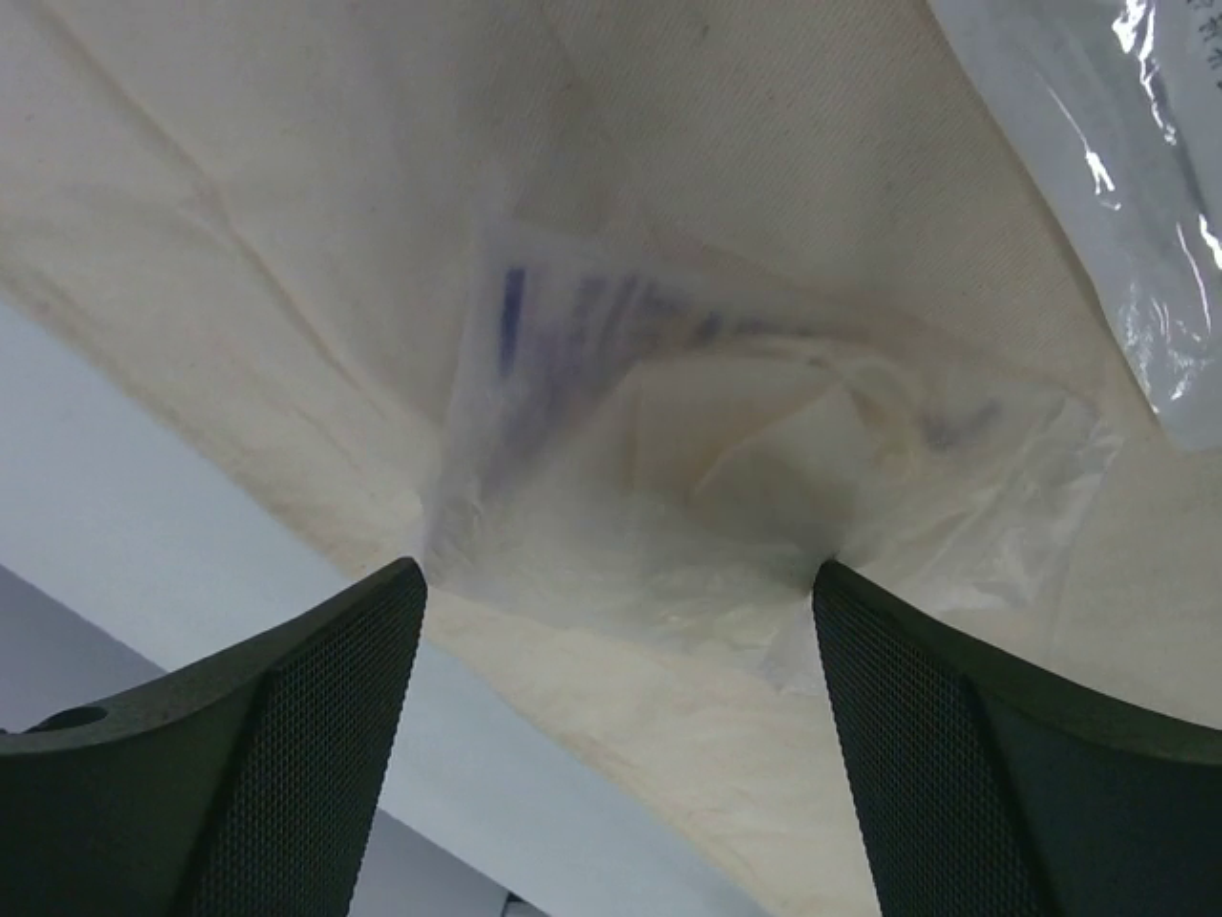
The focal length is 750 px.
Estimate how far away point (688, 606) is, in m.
0.17
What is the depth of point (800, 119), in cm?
9.7
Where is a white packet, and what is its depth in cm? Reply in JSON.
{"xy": [673, 440], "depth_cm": 13.9}
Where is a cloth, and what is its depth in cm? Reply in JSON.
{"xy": [249, 186], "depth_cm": 13.0}
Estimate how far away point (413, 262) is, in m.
0.13
